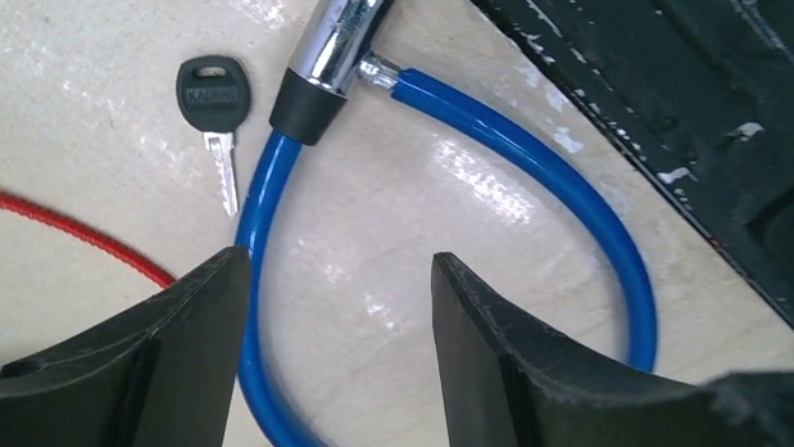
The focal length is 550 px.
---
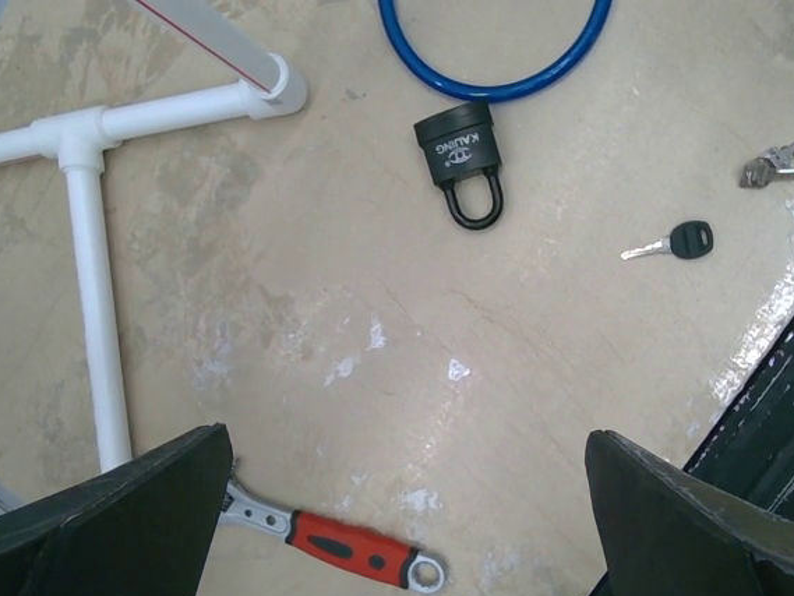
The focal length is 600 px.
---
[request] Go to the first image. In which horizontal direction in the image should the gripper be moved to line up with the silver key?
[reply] left
